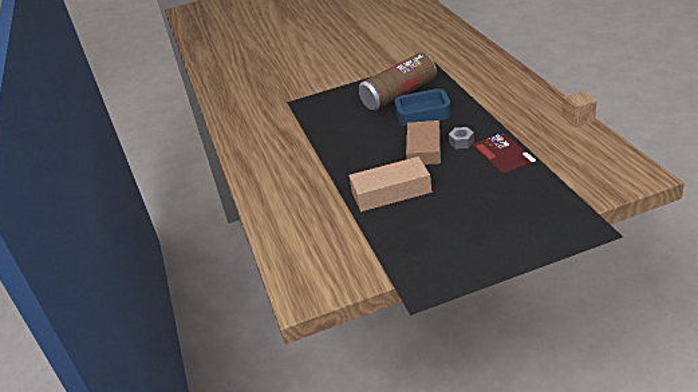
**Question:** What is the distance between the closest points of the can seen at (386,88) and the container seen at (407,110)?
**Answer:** 0.8 cm

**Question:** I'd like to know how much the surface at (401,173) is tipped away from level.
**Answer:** 0°

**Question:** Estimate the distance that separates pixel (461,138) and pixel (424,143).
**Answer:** 5.7 cm

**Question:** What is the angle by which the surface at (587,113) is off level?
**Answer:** 90°

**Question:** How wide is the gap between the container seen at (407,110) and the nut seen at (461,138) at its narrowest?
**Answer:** 5.5 cm

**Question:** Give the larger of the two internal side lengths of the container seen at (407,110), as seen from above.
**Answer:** 6.8 cm

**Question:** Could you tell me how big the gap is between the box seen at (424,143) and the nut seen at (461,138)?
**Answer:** 1.3 cm

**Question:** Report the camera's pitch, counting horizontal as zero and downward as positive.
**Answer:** 37°

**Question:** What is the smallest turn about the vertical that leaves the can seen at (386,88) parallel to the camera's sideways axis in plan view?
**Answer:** 38°

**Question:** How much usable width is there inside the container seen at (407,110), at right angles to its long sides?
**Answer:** 4.6 cm

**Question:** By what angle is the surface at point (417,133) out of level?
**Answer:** 0°

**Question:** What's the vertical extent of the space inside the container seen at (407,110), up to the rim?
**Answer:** 1.5 cm

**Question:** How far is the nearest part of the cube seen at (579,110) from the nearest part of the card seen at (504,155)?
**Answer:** 9.3 cm

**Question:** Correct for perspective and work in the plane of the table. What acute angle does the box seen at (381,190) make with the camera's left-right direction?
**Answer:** 14°

